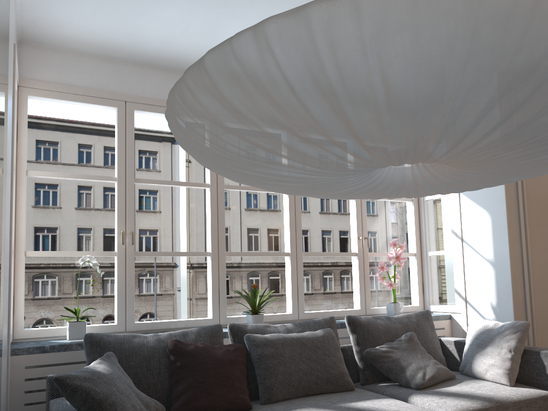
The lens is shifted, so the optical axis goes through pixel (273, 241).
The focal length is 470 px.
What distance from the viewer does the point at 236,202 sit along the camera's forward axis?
179ft

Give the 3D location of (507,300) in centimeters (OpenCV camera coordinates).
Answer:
(184, 47, 374)

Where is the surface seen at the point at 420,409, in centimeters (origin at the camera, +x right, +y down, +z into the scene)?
(81, 93, 262)

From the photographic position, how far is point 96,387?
2.19 m

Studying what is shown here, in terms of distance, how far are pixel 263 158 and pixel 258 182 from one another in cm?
28

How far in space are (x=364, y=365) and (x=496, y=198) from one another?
1.78 m

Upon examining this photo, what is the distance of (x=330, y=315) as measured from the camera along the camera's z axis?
13.3 ft

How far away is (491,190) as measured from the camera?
389 cm

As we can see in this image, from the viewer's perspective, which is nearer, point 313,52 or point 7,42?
point 313,52

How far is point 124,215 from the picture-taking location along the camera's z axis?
3346 mm

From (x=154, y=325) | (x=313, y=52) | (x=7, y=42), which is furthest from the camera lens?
(x=154, y=325)

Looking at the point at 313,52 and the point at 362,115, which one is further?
the point at 362,115

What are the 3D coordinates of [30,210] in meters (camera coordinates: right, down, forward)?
(-28.27, -3.60, 54.89)

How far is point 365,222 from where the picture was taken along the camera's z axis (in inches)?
169

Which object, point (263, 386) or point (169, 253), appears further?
point (169, 253)

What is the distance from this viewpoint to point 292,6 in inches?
112

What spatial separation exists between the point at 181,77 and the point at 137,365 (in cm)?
193

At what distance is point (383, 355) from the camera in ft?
10.6

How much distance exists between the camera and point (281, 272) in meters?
53.3

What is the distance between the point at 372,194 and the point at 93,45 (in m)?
2.50

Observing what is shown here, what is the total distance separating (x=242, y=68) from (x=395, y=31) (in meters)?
0.31

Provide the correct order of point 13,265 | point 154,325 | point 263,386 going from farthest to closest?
point 154,325, point 13,265, point 263,386

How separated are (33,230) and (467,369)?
59.2 m
